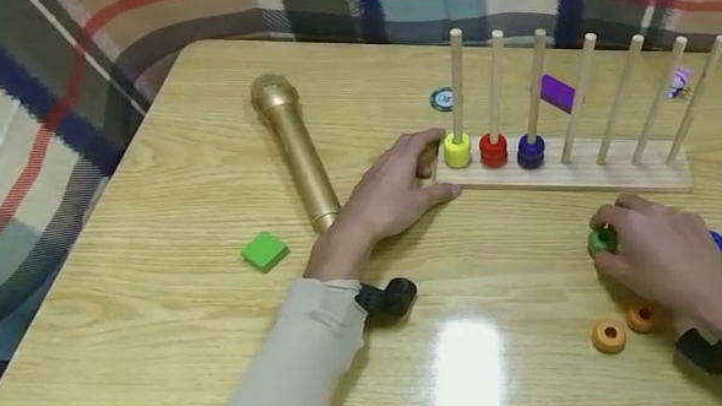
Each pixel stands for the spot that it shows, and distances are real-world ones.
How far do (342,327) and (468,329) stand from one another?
0.12 metres

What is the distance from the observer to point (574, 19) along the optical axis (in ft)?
2.21

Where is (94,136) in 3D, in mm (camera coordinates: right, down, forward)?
(-255, -79, 676)

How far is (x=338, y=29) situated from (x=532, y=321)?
475mm

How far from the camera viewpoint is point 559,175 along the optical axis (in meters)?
0.60

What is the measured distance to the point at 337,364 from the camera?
19.51 inches

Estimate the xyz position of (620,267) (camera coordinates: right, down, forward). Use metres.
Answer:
(0.218, 0.066, 0.479)

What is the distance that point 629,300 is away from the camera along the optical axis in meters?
0.51

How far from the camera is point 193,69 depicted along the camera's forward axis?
0.77m

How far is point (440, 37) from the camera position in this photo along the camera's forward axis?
2.432 ft

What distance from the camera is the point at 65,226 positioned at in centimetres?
65.7

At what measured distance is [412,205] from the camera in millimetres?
561

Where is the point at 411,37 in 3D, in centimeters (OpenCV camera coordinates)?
(5.8, -23.4, 74.3)

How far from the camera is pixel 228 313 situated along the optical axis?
1.937 ft

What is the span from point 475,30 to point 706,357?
49.1 centimetres
